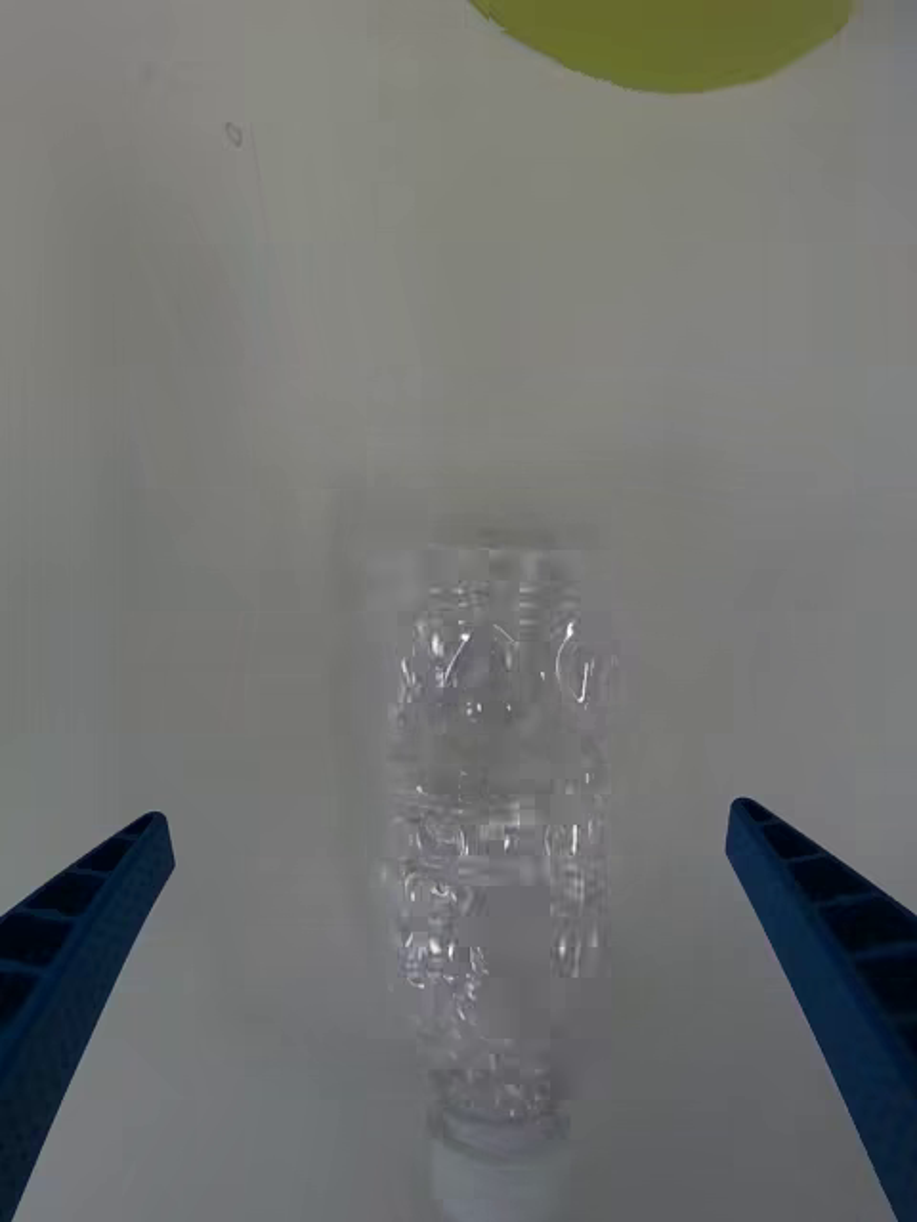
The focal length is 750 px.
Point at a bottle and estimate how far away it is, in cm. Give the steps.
Pixel: (495, 863)
Opposite edges: (384, 881), (603, 889)
Apparent size = √((603 - 384)² + (889 - 881)²) = 219 px
Real size ≈ 6.0 cm
Depth = focal length × real size / apparent size = 750 × 6.0 / 219 = 20.5 cm
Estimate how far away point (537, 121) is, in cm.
21.5
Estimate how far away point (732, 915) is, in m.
0.21
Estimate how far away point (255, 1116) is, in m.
0.20
